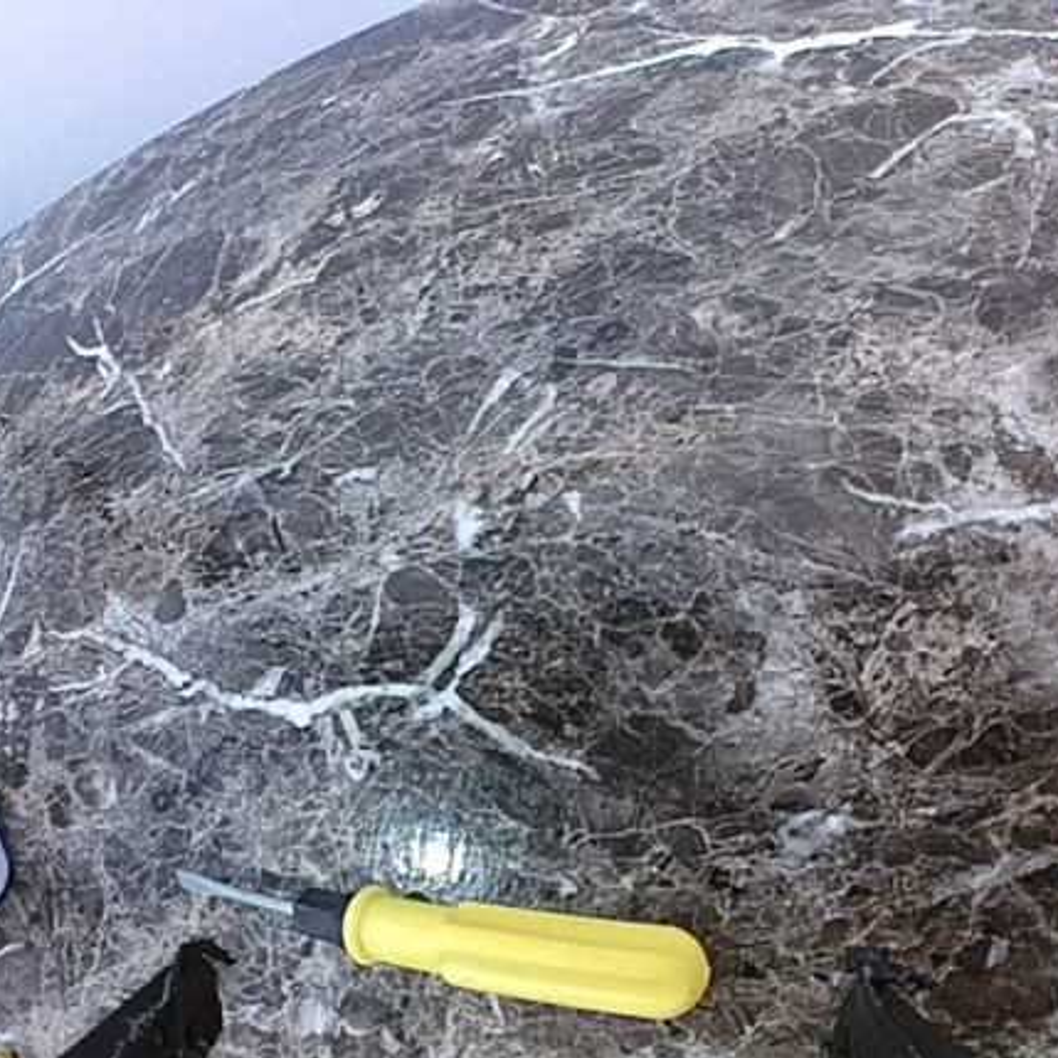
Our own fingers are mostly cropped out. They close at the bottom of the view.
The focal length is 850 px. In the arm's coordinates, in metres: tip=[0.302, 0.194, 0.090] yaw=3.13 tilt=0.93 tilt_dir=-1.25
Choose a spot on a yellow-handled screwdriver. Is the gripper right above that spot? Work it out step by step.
Yellow-handled screwdriver: at (617, 967)
Where the gripper would land: (650, 993)
Offset right in the picture ≈ -0.006 m
Offset up in the picture ≈ 0.005 m
Picture right, in the arm's axes = (cos(yaw), sin(yaw)) = (cos(3.13), sin(3.13)) = (-1.000, 0.012)
Picture up, in the arm's axes = (-sin(yaw), cos(yaw)) = (-0.012, -1.000)
Move = offset right × picture right + offset up × picture up = -0.006 × (-1.000, 0.012) + 0.005 × (-0.012, -1.000) = (0.006, -0.005) m
Goal = tip + move = (0.302, 0.194) + (0.006, -0.005) = (0.308, 0.189) m
Length of the move = √(0.006² + (-0.005)²) = 0.008 m
Lined up (within 0.02 m)? 0.008 < 0.02, so yes
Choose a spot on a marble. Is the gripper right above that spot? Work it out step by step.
Marble: at (704, 467)
Where the gripper would land: (650, 993)
Offset right in the picture ≈ 0.016 m
Offset up in the picture ≈ 0.121 m
Picture right, in the arm's axes = (cos(yaw), sin(yaw)) = (cos(3.13), sin(3.13)) = (-1.000, 0.012)
Picture up, in the arm's axes = (-sin(yaw), cos(yaw)) = (-0.012, -1.000)
Move = offset right × picture right + offset up × picture up = 0.016 × (-1.000, 0.012) + 0.121 × (-0.012, -1.000) = (-0.017, -0.121) m
Goal = tip + move = (0.302, 0.194) + (-0.017, -0.121) = (0.285, 0.073) m
Length of the move = √((-0.017)² + (-0.121)²) = 0.122 m
Lined up (within 0.02 m)? 0.122 ≥ 0.02, so no
